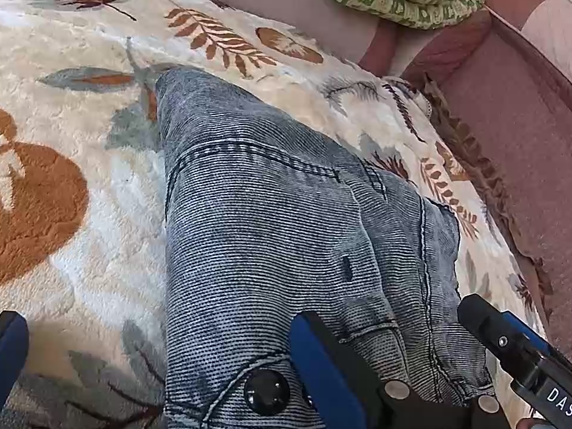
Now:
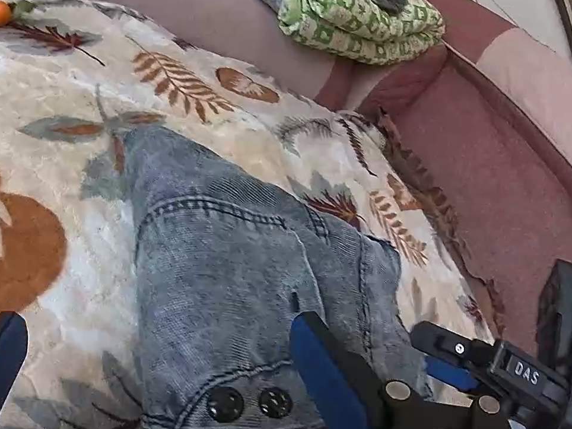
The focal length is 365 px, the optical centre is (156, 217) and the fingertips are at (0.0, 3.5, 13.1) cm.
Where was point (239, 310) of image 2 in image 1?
[283, 277]
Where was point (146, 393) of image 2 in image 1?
[170, 374]
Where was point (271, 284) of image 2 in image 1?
[320, 247]
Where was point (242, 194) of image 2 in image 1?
[290, 140]
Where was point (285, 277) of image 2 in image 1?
[336, 240]
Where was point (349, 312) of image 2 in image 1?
[410, 281]
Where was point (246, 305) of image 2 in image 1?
[291, 271]
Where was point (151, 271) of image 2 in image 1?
[182, 224]
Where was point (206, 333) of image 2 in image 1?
[246, 302]
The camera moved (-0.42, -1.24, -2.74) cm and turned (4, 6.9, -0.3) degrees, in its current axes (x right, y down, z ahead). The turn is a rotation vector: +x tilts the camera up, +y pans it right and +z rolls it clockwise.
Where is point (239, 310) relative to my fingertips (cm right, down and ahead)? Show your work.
Same point in image 1: (283, 277)
Lens distortion: too large to triangulate
Depth ≈ 15.1 cm
Right of the camera ≈ 3.6 cm
Down from the camera ≈ 4.0 cm
Offset = (right, down, depth) - fingertips = (3.6, 4.0, 15.1) - (0.0, 3.5, 13.1) = (3.6, 0.5, 2.0) cm
Is that point where the fingertips would close? no
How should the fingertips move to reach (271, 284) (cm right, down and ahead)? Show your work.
Same point in image 1: (320, 247)
Lens distortion: too large to triangulate
Depth ≈ 16.6 cm
Right of the camera ≈ 5.5 cm
Down from the camera ≈ 3.2 cm
Offset = (right, down, depth) - fingertips = (5.5, 3.2, 16.6) - (0.0, 3.5, 13.1) = (5.5, -0.3, 3.5) cm
Is that point where the fingertips would close? no
